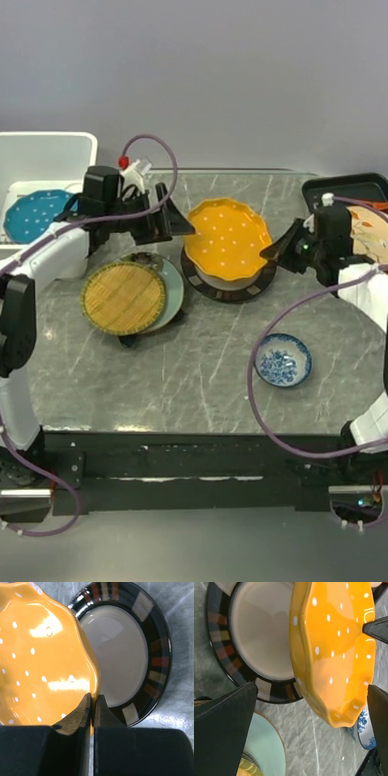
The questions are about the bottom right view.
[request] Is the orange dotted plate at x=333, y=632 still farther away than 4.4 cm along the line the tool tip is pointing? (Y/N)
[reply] Y.
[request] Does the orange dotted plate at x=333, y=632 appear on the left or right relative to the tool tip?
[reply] Right.
